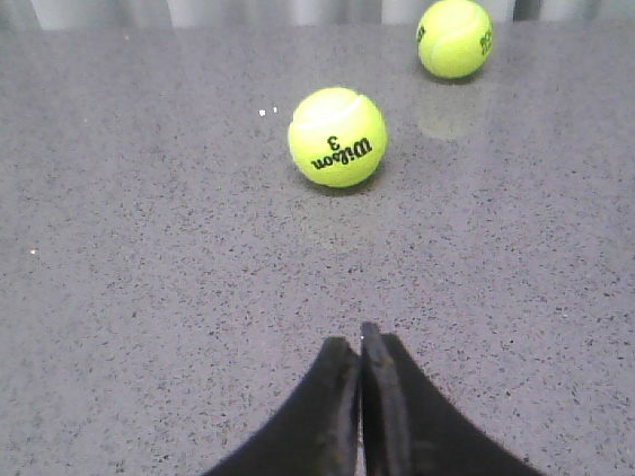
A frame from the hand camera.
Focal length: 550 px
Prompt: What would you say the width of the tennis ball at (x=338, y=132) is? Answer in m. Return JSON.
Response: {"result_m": 0.068}

